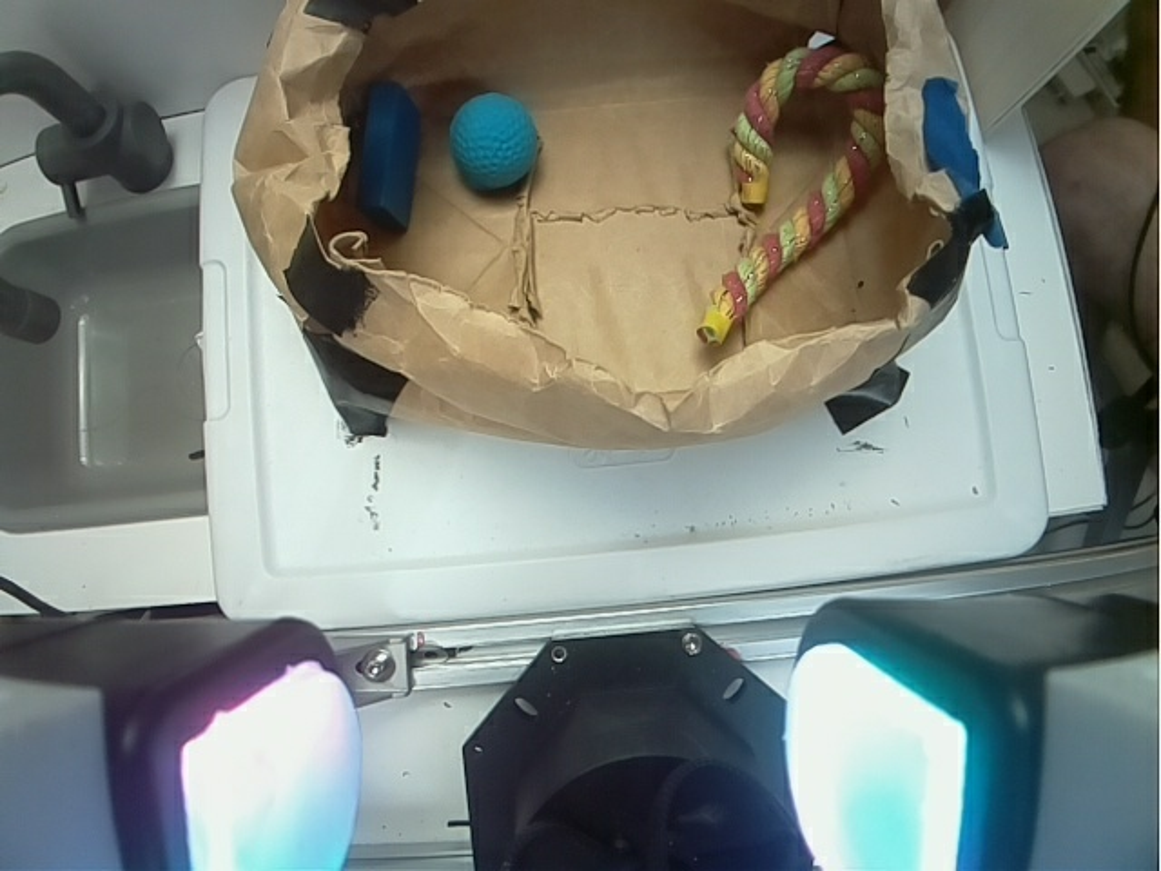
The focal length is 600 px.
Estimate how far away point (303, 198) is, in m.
0.183
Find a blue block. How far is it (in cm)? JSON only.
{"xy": [387, 155], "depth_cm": 27.0}
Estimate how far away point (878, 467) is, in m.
0.281
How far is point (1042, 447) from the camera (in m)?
0.282
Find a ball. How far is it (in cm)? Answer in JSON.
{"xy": [492, 140], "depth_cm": 26.2}
